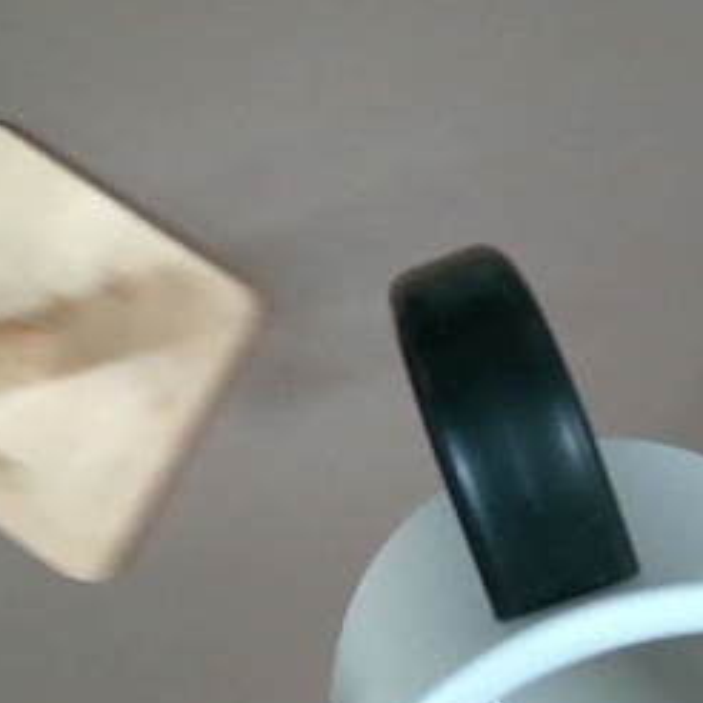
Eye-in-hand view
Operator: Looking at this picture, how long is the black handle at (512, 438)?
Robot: 0.037 m
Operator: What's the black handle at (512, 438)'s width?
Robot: 0.015 m
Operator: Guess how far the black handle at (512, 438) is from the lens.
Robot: 0.109 m
